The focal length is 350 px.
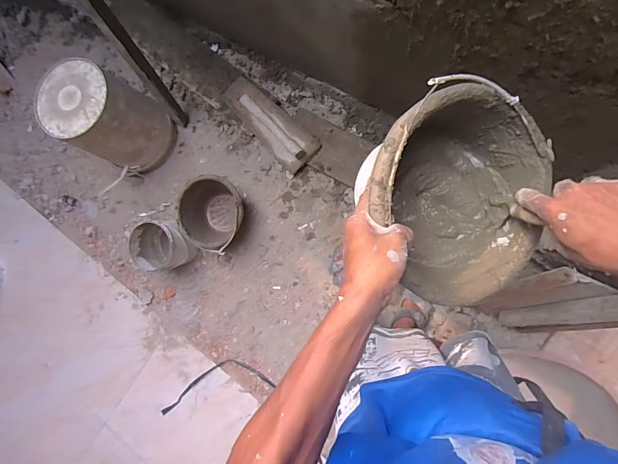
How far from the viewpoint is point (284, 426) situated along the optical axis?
311 mm

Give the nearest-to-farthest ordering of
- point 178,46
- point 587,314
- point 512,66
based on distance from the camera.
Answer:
1. point 512,66
2. point 587,314
3. point 178,46

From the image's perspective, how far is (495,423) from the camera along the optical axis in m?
0.397

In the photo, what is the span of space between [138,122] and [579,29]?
1.155m

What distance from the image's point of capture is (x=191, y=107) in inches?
52.03

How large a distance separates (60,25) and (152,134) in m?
0.729

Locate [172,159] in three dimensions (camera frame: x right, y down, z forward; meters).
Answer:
(-0.526, -0.281, 1.328)

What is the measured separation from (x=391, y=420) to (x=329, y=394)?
0.186 metres

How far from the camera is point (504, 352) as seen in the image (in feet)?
3.954

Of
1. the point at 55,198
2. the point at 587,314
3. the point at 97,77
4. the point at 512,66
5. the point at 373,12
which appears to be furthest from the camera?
the point at 55,198

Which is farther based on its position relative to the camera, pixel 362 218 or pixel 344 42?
pixel 344 42

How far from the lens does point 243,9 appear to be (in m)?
1.066

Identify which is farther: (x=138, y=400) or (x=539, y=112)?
(x=138, y=400)

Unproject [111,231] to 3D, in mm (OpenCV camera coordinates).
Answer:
(-802, -6, 1417)

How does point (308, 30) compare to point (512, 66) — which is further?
point (308, 30)

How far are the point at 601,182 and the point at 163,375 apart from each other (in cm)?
146.1

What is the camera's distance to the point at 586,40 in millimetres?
520

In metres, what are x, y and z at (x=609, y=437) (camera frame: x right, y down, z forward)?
(0.911, 0.620, 1.086)

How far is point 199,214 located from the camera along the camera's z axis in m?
1.257

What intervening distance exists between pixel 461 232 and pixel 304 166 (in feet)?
2.753

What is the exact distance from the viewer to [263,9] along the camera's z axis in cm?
97.7

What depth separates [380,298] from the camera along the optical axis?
32.5 centimetres

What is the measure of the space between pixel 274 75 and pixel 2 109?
3.806 feet
